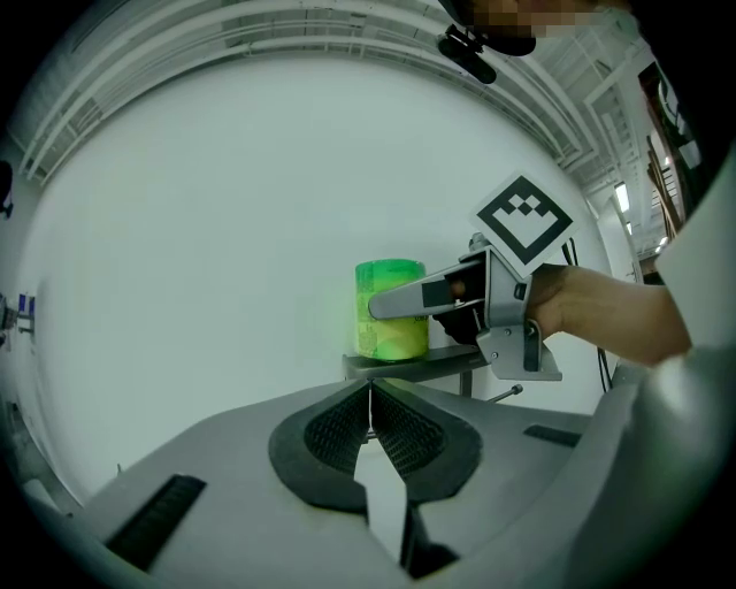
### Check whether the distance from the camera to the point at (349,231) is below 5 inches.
nope

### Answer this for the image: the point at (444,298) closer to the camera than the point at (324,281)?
yep

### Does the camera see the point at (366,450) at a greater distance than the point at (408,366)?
yep

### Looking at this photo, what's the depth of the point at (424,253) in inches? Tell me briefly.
Around 12.0 inches.

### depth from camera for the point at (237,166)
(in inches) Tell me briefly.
Approximately 10.2 inches.

